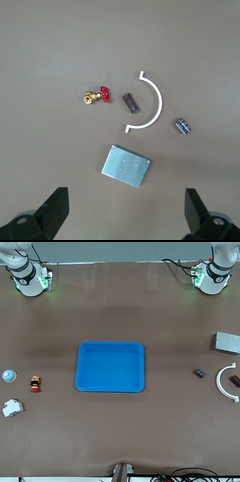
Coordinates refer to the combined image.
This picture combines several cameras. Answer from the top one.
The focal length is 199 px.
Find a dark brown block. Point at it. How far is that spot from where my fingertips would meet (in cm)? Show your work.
Where the fingertips would meet: pixel (126, 199), depth ≈ 16.4 cm
Dark brown block: pixel (131, 102), depth ≈ 61.9 cm
Forward = object depth − fingertip depth = 61.9 − 16.4 = 45.5 cm
Right of the fingertips ≈ -1.5 cm
Down from the fingertips ≈ -12.9 cm
Straight-line distance = √(forward² + right² + down²) = √(45.5² + (-1.5)² + (-12.9)²) = 47.3 cm
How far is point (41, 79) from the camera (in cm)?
63.3
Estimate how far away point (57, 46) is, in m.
0.62
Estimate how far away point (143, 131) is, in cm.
65.3
